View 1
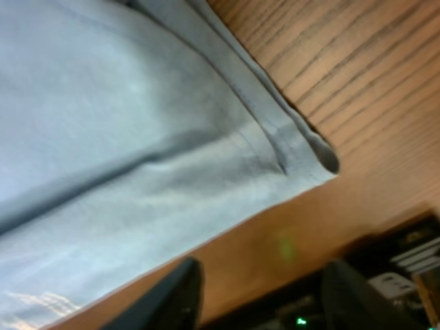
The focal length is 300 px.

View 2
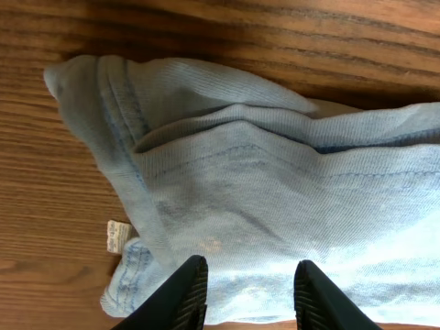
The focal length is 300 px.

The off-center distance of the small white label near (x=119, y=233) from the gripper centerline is seventy millimetres left.
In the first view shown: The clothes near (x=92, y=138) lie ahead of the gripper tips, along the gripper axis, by sixty millimetres.
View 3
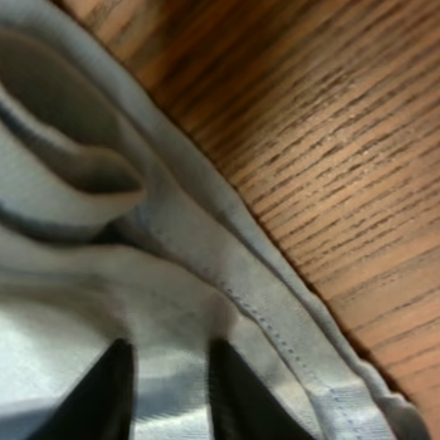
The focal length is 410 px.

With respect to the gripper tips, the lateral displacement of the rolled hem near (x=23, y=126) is twenty-two millimetres left.
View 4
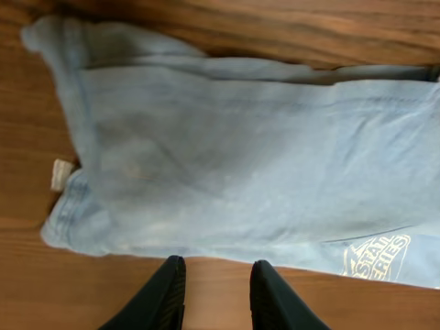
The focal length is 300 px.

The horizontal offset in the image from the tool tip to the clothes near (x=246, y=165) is seventeen millimetres right.
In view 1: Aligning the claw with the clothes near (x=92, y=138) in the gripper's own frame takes eighty-one millimetres left and twenty-four millimetres up.
